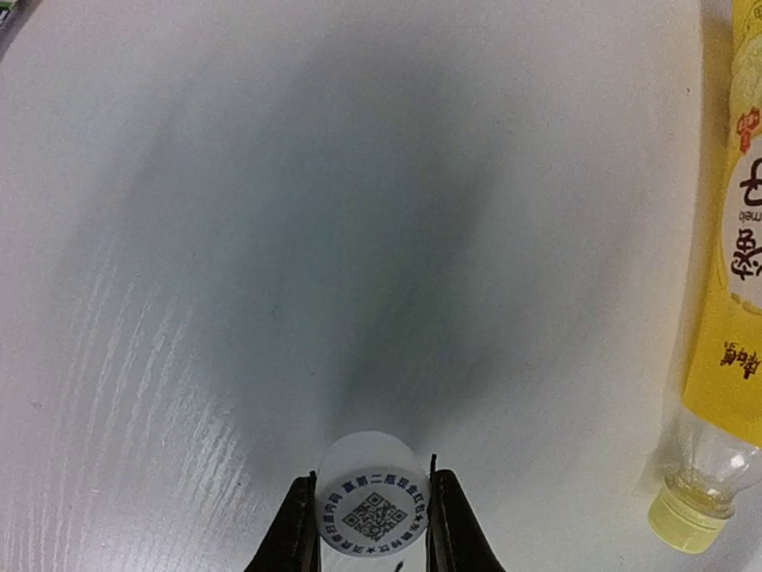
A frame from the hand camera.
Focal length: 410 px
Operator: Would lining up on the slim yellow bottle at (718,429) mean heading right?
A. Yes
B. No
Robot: A.
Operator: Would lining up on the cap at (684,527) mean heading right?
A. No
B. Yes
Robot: B.
